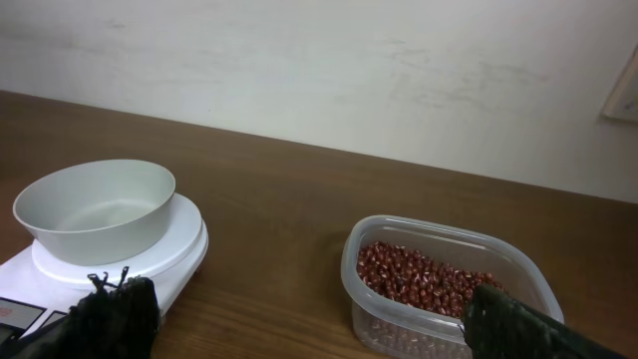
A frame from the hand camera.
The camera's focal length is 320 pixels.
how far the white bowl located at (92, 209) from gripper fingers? 32.1 centimeters
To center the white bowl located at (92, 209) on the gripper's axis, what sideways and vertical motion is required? left: 22.7 centimeters, down: 9.2 centimeters
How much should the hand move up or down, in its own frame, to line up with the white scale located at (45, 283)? down: 11.9 centimeters
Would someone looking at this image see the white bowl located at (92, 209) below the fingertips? no
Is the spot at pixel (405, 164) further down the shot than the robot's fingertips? no
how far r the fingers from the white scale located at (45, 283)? 28.7 centimeters
